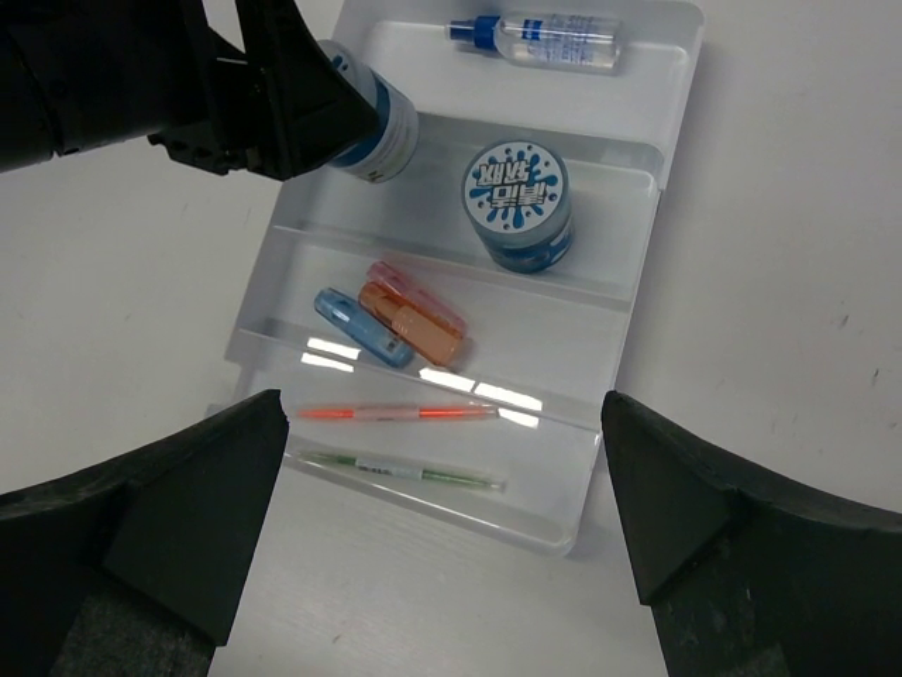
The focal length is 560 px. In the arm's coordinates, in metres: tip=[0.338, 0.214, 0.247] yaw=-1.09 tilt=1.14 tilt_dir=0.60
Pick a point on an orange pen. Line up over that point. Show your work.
Orange pen: at (364, 412)
Going straight down, the gripper lands at: (542, 447)
Gap right in the picture ≈ -0.123 m
Gap up in the picture ≈ 0.025 m
Picture right, in the arm's axes = (cos(yaw), sin(yaw)) = (cos(-1.09), sin(-1.09)) = (0.462, -0.887)
Picture up, in the arm's axes = (-sin(yaw), cos(yaw)) = (0.887, 0.462)
Move = gap right × picture right + gap up × picture up = -0.123 × (0.462, -0.887) + 0.025 × (0.887, 0.462) = (-0.035, 0.121) m
Target = tip + move = (0.338, 0.214) + (-0.035, 0.121) = (0.303, 0.335) m
Length of the move = √((-0.035)² + 0.121²) = 0.126 m
Lined up before moving (within 0.02 m)? 0.126 ≥ 0.02, so no
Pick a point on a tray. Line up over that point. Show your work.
Tray: at (546, 330)
Going straight down, the gripper lands at: (542, 447)
Gap right in the picture ≈ 0.005 m
Gap up in the picture ≈ 0.077 m
Picture right, in the arm's axes = (cos(yaw), sin(yaw)) = (cos(-1.09), sin(-1.09)) = (0.462, -0.887)
Picture up, in the arm's axes = (-sin(yaw), cos(yaw)) = (0.887, 0.462)
Move = gap right × picture right + gap up × picture up = 0.005 × (0.462, -0.887) + 0.077 × (0.887, 0.462) = (0.071, 0.031) m
Target = tip + move = (0.338, 0.214) + (0.071, 0.031) = (0.409, 0.245) m
Length of the move = √(0.071² + 0.031²) = 0.077 m
Lined up before moving (within 0.02 m)? 0.077 ≥ 0.02, so no
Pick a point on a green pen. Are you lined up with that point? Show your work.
Green pen: at (384, 466)
Going straight down, the gripper lands at: (542, 447)
Gap right in the picture ≈ -0.107 m
Gap up in the picture ≈ -0.012 m
Picture right, in the arm's axes = (cos(yaw), sin(yaw)) = (cos(-1.09), sin(-1.09)) = (0.462, -0.887)
Picture up, in the arm's axes = (-sin(yaw), cos(yaw)) = (0.887, 0.462)
Move = gap right × picture right + gap up × picture up = -0.107 × (0.462, -0.887) + (-0.012) × (0.887, 0.462) = (-0.060, 0.089) m
Target = tip + move = (0.338, 0.214) + (-0.060, 0.089) = (0.278, 0.303) m
Length of the move = √((-0.060)² + 0.089²) = 0.107 m
Lined up (within 0.02 m)? 0.107 ≥ 0.02, so no
